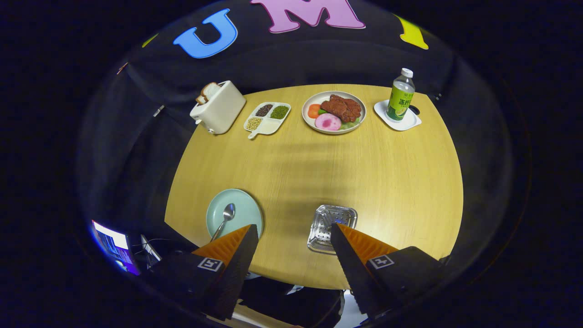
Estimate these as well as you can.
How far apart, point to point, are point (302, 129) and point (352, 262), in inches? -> 16.9 inches.
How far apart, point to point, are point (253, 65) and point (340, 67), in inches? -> 14.5 inches.
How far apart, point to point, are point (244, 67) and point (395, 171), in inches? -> 29.0 inches.
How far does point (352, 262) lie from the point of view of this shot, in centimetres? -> 8.2 centimetres.
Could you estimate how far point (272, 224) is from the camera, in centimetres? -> 35.0 centimetres.
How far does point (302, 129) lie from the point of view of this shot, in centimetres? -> 44.9 centimetres.
